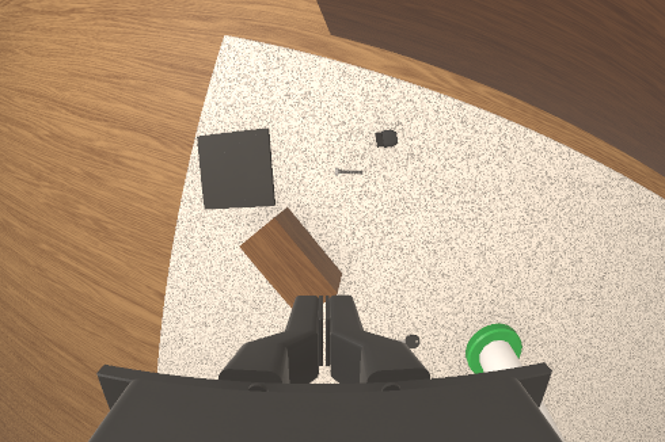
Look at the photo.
Input: What's the vertical misalignment between the gripper heading and the plug located at 386,138, seen in the wrist cam?
Output: 72 millimetres up.
Input: What's the vertical misalignment between the gripper heading and the tile located at 236,170, seen in the wrist cam?
Output: 29 millimetres up.
Input: What's the vertical misalignment between the gripper heading and the key located at 411,340, seen in the wrist cam?
Output: 220 millimetres down.
